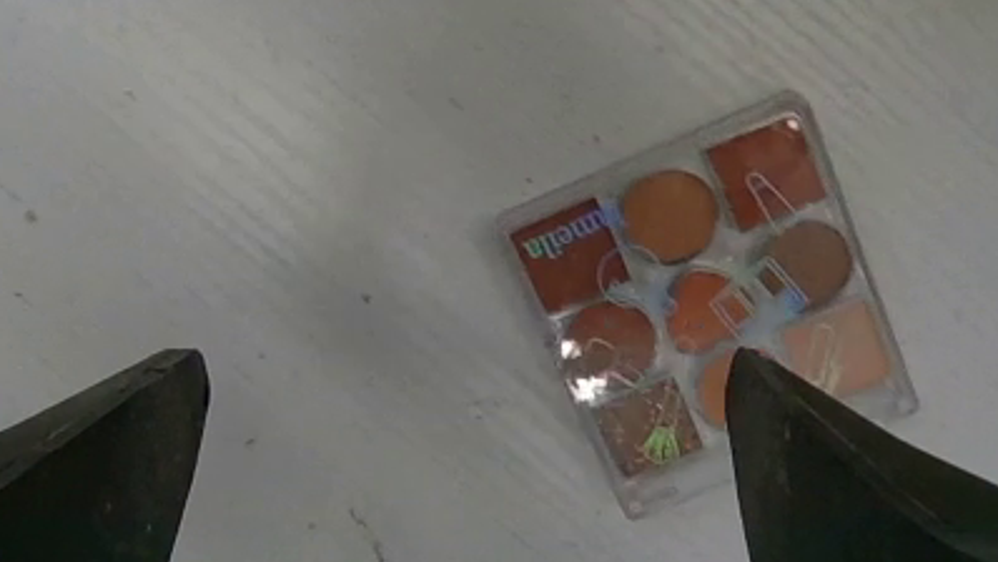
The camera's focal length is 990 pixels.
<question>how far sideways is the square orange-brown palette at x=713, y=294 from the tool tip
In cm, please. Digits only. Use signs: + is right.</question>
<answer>5</answer>
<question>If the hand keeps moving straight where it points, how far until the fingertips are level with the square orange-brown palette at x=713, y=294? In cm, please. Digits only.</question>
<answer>4</answer>
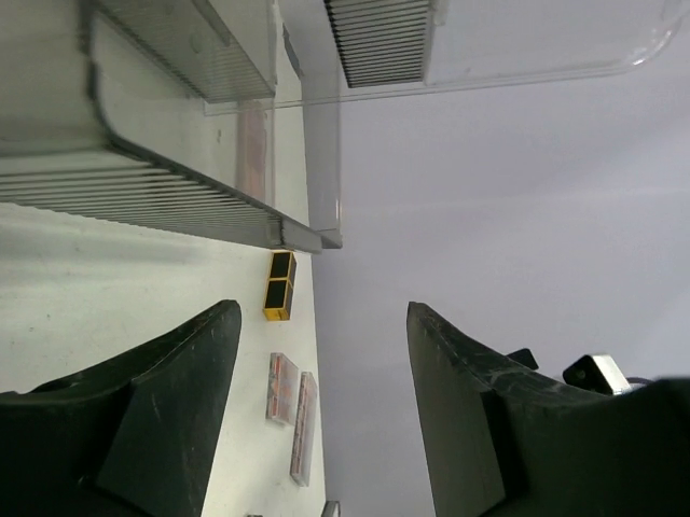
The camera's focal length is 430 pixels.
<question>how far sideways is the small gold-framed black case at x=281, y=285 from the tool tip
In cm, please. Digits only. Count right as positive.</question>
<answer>-5</answer>
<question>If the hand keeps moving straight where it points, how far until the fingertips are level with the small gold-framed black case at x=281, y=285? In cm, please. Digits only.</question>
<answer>18</answer>
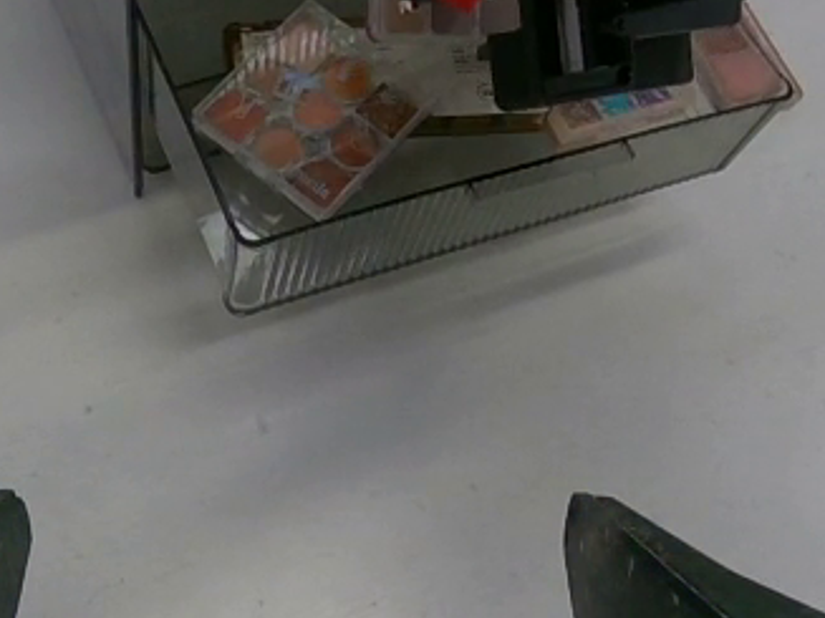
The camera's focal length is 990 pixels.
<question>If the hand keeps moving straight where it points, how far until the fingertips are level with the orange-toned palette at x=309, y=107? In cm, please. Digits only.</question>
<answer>25</answer>
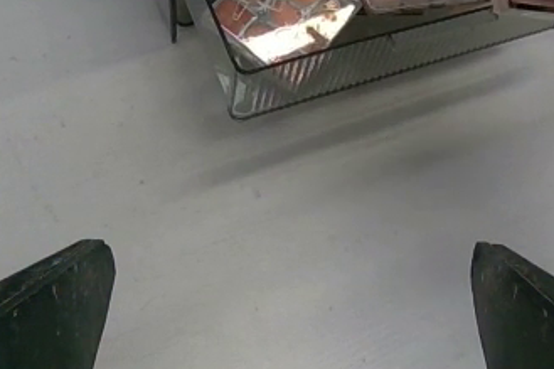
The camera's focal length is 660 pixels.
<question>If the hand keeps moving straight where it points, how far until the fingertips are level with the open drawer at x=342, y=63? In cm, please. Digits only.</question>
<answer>20</answer>
